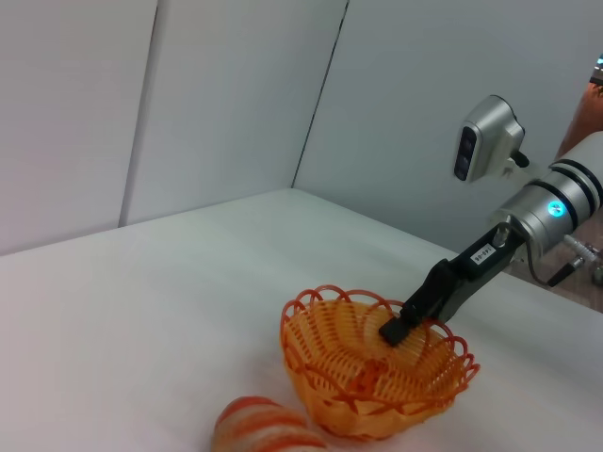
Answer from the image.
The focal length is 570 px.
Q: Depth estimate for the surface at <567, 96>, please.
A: 79.9 centimetres
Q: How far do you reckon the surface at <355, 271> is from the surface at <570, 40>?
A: 44.1 centimetres
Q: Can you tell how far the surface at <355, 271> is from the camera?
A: 66.5 centimetres
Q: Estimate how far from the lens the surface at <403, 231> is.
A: 91.6 centimetres
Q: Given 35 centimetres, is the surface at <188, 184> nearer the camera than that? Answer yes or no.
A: no
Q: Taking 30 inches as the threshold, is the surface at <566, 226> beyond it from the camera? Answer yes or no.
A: no
